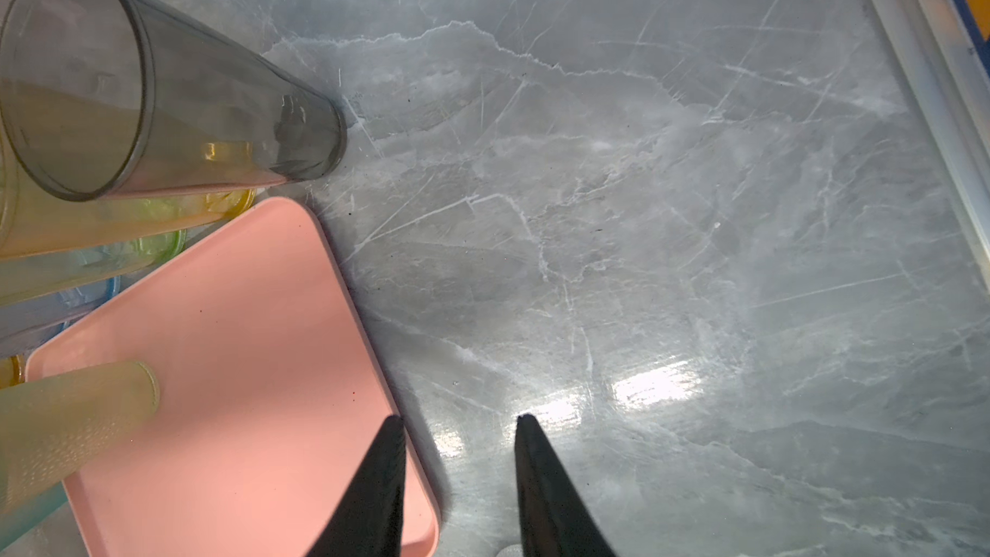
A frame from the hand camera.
To be in line with the salmon-pink tray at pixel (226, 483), the fingertips should slide 21.1 centimetres left.
In this image, the depth of the salmon-pink tray is roughly 31.7 centimetres.
